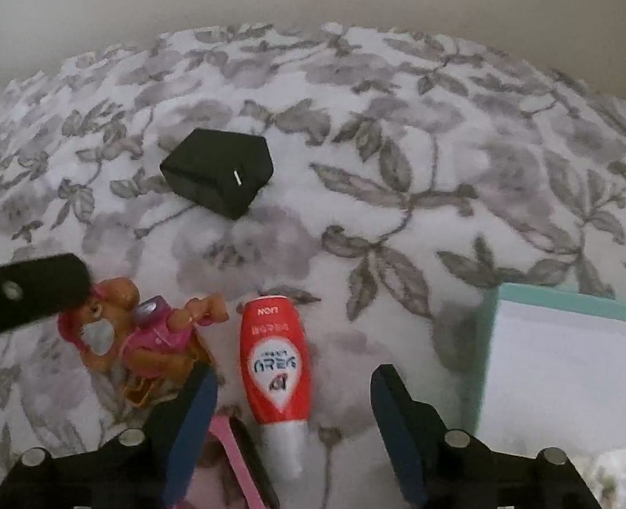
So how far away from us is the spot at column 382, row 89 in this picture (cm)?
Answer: 24.5 cm, roughly.
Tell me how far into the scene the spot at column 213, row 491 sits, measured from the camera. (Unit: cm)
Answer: Estimated at 12.2 cm.
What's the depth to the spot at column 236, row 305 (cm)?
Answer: It's 16.6 cm away.
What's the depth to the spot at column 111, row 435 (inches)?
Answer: 5.3 in, roughly.
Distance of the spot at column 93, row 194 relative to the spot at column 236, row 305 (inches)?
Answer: Best guess: 5.8 in.
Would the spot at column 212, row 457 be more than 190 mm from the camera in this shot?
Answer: No.
